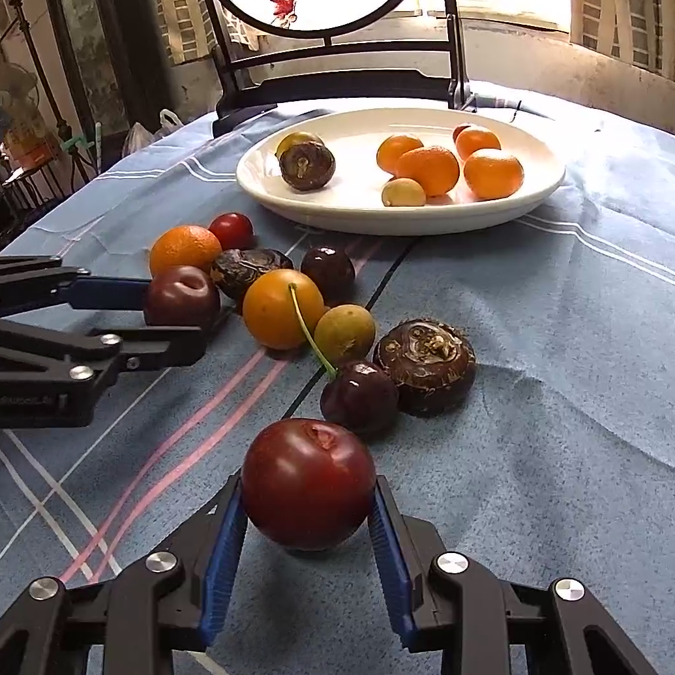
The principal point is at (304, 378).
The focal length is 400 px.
Can you work out the 3D position of the dark cherry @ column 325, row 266 relative to the camera? Please use x right, y down, z forward and give the numbers in m.
(0.009, -0.059, 0.194)
